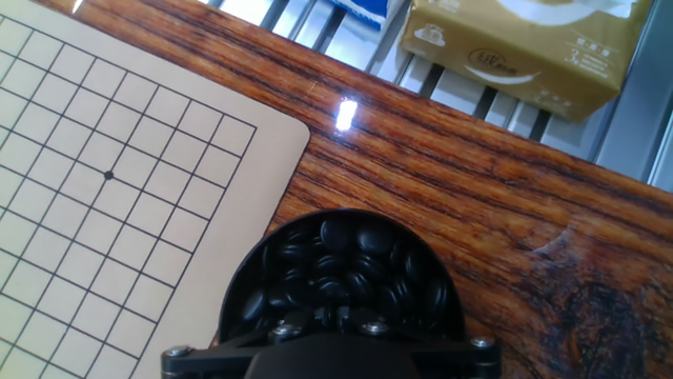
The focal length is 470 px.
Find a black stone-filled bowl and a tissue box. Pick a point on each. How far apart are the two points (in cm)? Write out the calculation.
Black stone-filled bowl: at (342, 258), depth: about 26.0 cm
Tissue box: at (545, 48), depth: about 27.6 cm
Offset across the image: about 16.7 cm
Depth offset = 27.6 - 26.0 = 1.6 cm
Straight-line distance = sqrt(offset across the image^2 + depth offset^2) = sqrt(16.7^2 + 1.6^2) = 16.8 cm
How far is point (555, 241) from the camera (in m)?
0.308
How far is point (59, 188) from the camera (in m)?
0.301
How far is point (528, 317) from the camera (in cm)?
29.8
